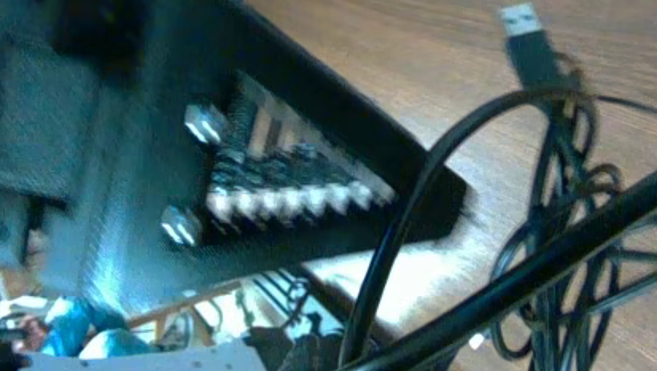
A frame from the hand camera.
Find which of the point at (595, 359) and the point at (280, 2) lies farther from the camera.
The point at (280, 2), I'd say.
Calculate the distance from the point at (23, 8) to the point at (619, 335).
42.2 cm or so.
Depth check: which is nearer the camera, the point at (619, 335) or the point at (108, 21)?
Going with the point at (108, 21).
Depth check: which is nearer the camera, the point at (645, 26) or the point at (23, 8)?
The closer one is the point at (23, 8).
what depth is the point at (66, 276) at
It's roughly 9.3 cm from the lens.
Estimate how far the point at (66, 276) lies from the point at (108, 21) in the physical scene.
approx 4.6 cm
